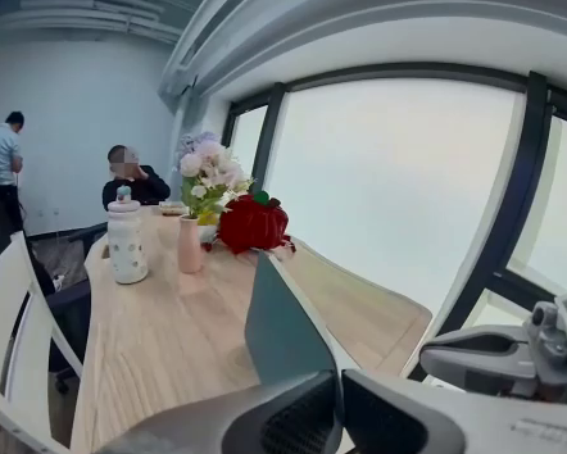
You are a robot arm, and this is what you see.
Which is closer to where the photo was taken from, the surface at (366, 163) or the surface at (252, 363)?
It's the surface at (252, 363).

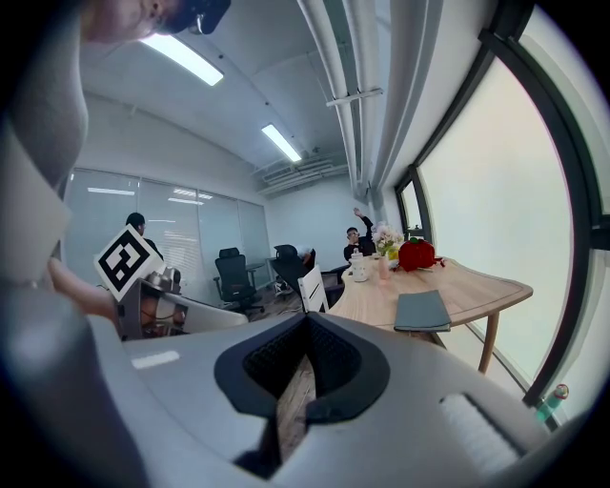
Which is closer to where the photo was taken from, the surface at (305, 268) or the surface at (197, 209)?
It's the surface at (305, 268).

